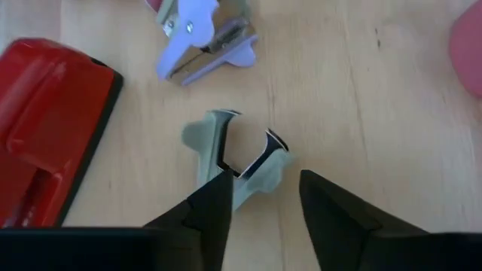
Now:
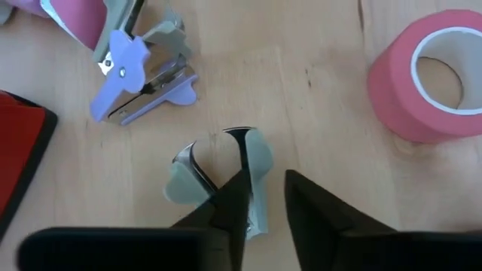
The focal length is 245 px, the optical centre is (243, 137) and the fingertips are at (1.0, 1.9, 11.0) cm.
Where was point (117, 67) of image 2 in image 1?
[185, 22]
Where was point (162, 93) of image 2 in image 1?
[221, 54]
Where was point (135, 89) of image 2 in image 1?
[202, 42]
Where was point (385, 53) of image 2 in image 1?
[473, 7]
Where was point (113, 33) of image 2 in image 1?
out of view
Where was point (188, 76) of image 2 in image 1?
[248, 36]
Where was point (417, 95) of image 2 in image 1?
out of view
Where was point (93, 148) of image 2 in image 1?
[154, 109]
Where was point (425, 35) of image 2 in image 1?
out of view
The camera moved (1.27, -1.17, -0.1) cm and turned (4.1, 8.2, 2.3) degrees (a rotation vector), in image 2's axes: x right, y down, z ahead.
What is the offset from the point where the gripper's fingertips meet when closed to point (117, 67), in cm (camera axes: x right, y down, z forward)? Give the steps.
In image 1: (185, 22)
Lens distortion: small
With the camera's turn undone = (185, 22) rotated by (-4.1, -8.2, -2.3) degrees = (144, 41)
Parallax in x = 144 - 117 = 27 px
Pixels from centre = 144 - 243 = -99 px
Depth = (focal length * move right - pixels from centre * move ahead) / parallax = (245 * 1.27 - (-99) * (-0.1)) / 27 = (311.15 - 9.9) / 27 = 301.25 / 27 = 11.2 cm
Right of the camera = (x - centre x) * depth / focal length = (117 - 243) * 11.2 / 245 = -5.8 cm
Down from the camera = (y - centre y) * depth / focal length = (67 - 137) * 11.2 / 245 = -3.2 cm
From the fingertips = (right, down, depth) - fingertips = (-5.8, -3.2, 11.2) - (1.0, 1.9, 11.0) = (-6.8, -5.1, 0.2) cm
Would the fingertips close on that exact spot? no
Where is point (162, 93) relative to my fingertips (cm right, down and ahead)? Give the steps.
In image 1: (221, 54)
Lens distortion: small
With the camera's turn undone = (221, 54) rotated by (-4.1, -8.2, -2.3) degrees = (183, 73)
Parallax in x = 183 - 162 = 21 px
Pixels from centre = 183 - 243 = -60 px
Depth = (focal length * move right - pixels from centre * move ahead) / parallax = (245 * 1.27 - (-60) * (-0.1)) / 21 = (311.15 - 6) / 21 = 305.15 / 21 = 14.5 cm
Right of the camera = (x - centre x) * depth / focal length = (162 - 243) * 14.5 / 245 = -4.8 cm
Down from the camera = (y - centre y) * depth / focal length = (93 - 137) * 14.5 / 245 = -2.6 cm
From the fingertips = (right, down, depth) - fingertips = (-4.8, -2.6, 14.5) - (1.0, 1.9, 11.0) = (-5.8, -4.5, 3.5) cm
Would the fingertips close on that exact spot? no
